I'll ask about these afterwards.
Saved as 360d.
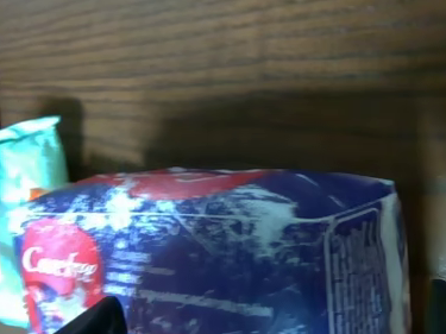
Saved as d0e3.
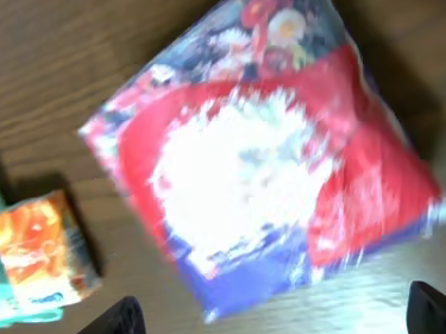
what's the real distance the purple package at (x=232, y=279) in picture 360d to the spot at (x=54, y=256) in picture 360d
Roughly 6.8 cm

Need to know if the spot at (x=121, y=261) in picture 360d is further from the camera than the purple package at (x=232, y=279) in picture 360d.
Yes

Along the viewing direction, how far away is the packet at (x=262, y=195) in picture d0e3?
Roughly 15.6 cm

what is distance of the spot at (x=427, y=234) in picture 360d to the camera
Roughly 11.1 cm

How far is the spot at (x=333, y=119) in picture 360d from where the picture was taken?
Roughly 12.8 cm

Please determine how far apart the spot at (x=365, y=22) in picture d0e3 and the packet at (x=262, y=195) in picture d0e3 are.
Roughly 10.3 cm

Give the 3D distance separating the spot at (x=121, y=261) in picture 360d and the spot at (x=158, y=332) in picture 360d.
Roughly 2.1 cm

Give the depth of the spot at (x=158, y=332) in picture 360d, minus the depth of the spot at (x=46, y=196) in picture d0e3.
-17.0 cm

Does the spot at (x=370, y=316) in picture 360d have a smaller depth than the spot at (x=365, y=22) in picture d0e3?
Yes

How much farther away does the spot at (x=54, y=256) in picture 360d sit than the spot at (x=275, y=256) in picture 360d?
Roughly 4.6 cm

